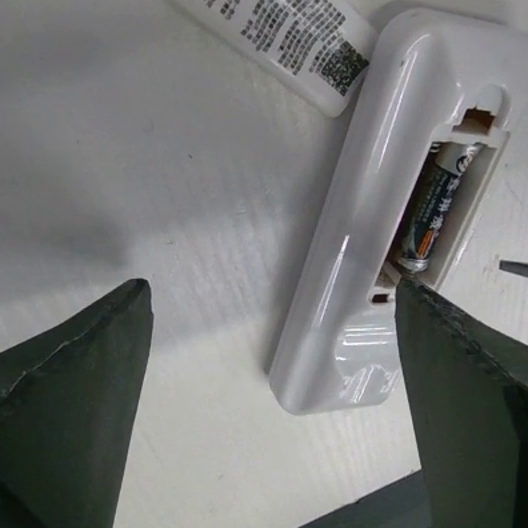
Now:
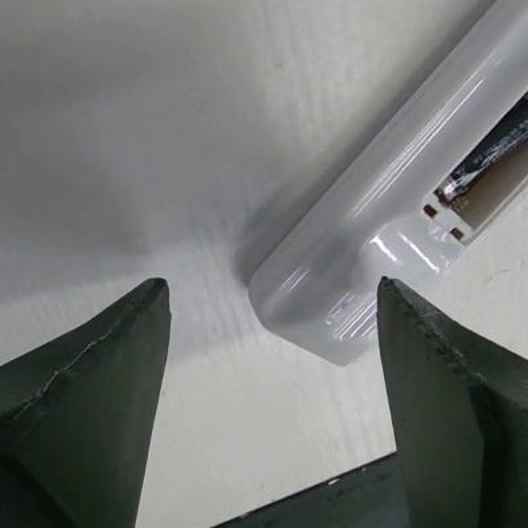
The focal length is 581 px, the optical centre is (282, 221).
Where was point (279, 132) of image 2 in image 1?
hidden
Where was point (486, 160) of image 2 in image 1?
moved
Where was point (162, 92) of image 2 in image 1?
[4, 286]
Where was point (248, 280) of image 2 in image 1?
hidden
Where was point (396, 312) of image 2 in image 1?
on the gripper
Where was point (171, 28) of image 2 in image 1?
[4, 239]
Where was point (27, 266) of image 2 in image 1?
out of view
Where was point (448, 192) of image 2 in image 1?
moved
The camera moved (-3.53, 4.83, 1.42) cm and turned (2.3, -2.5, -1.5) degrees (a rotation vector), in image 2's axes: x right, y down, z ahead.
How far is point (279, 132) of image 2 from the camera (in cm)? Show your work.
In image 1: hidden, so can't triangulate
Depth by eye ≈ 14.2 cm
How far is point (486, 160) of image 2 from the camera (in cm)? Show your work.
In image 1: it moved, so can't triangulate
Depth by eye ≈ 14.9 cm
